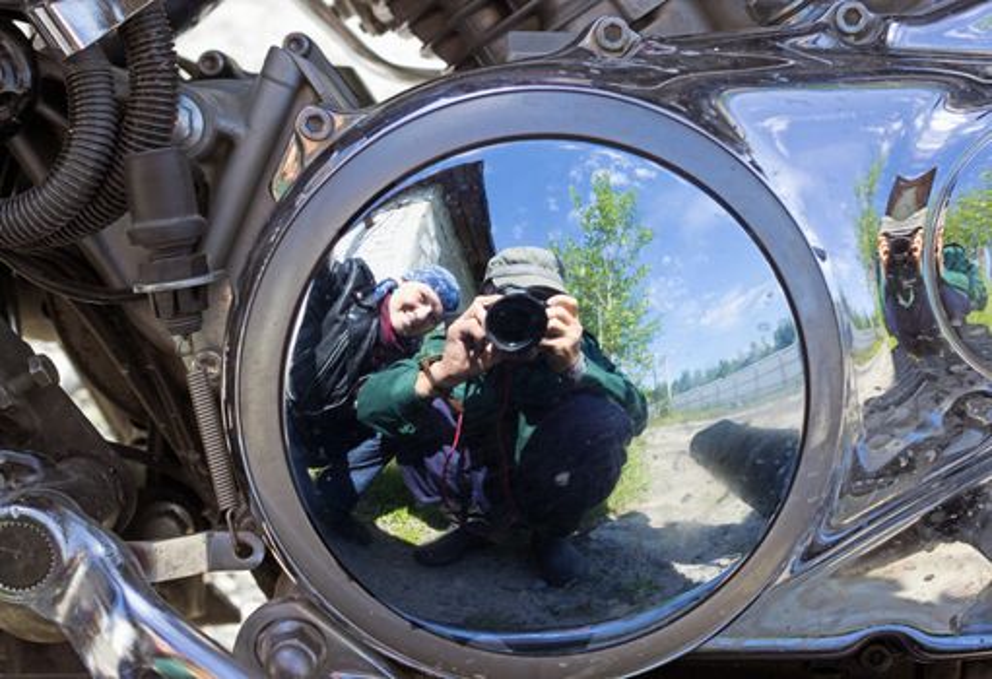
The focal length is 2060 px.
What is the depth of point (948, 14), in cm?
80.7
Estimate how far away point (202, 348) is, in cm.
81.2
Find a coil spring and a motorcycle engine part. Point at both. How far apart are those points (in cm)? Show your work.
Coil spring: at (212, 439), depth ~ 79.7 cm
Motorcycle engine part: at (167, 237), depth ~ 76.3 cm
Offset across the image ~ 7.7 cm
Depth offset = 79.7 - 76.3 = 3.4 cm
Distance = sqrt(offset across the image**2 + depth offset**2) = sqrt(7.7**2 + 3.4**2) = 8.4 cm
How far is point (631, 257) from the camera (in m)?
0.756
